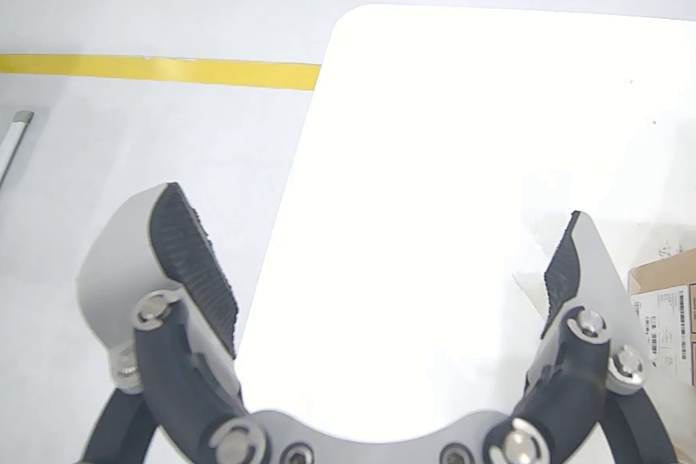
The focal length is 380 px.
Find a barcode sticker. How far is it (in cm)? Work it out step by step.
Location: (660, 312)
Edges: (660, 290), (663, 369)
Size in pixels = sqrt((663 - 660)**2 + (369 - 290)**2) = 79 px
Physical size ~ 5.7 cm
Depth = focal length * physical size / size in pixels = 380 * 5.7 / 79 = 27.4 cm
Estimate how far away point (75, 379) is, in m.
1.044
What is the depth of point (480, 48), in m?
0.458
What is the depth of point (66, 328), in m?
1.097
